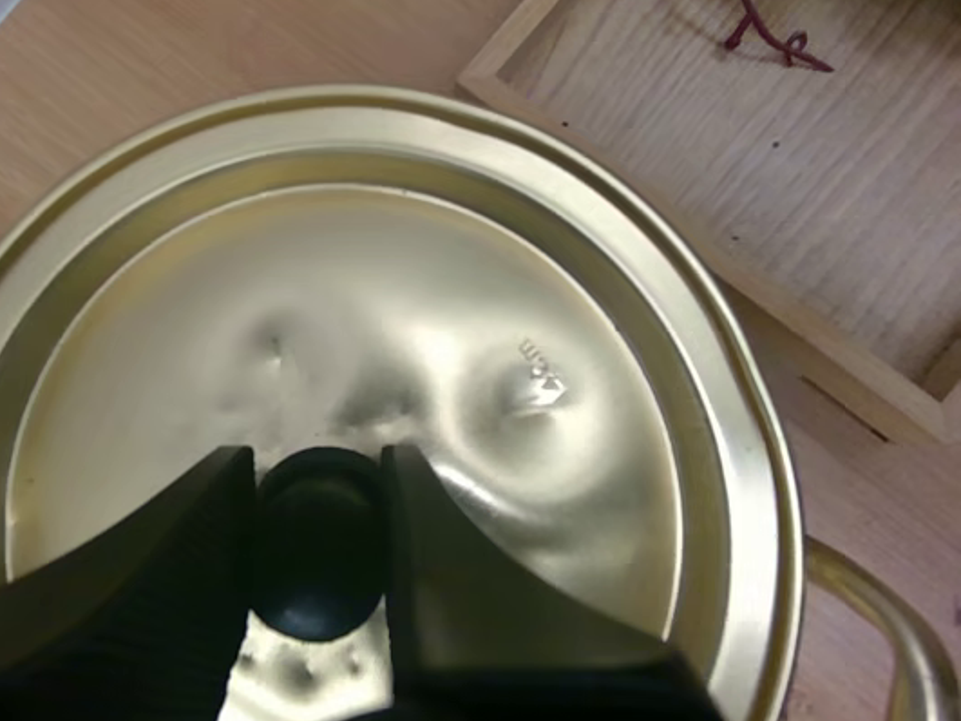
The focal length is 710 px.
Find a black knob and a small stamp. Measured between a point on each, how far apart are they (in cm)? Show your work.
Black knob: at (323, 540), depth ≈ 11.5 cm
Small stamp: at (543, 390), depth ≈ 13.8 cm
Offset in the image plane ≈ 4.6 cm
Depth offset = 13.8 - 11.5 = 2.3 cm
Straight-line distance = sqrt(offset in the image plane^2 + depth offset^2) = sqrt(4.6^2 + 2.3^2) = 5.1 cm
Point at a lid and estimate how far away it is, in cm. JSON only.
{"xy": [400, 323], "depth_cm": 14.1}
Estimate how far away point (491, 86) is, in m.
0.199
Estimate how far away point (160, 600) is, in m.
0.082
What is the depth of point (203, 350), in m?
0.143
